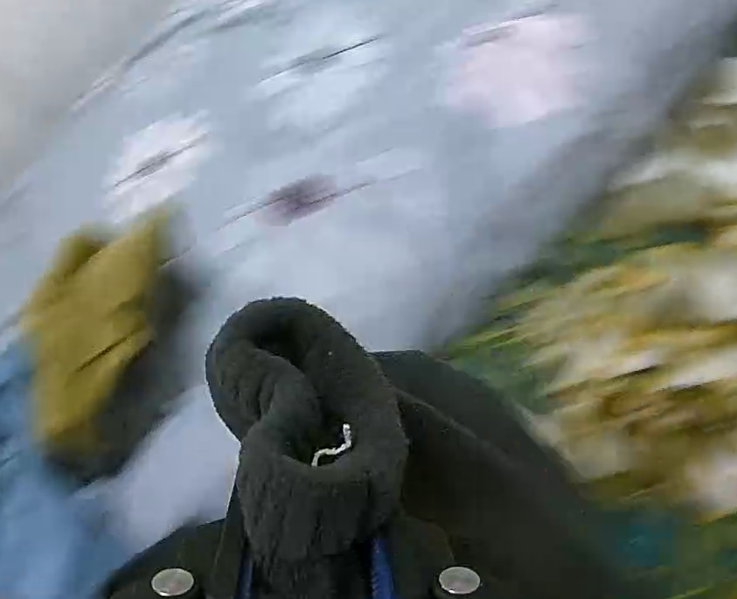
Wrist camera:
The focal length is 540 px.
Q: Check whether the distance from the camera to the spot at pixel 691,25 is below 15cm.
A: no
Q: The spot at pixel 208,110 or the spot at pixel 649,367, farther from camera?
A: spot at pixel 208,110
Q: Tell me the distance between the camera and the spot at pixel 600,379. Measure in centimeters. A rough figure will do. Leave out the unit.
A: 33
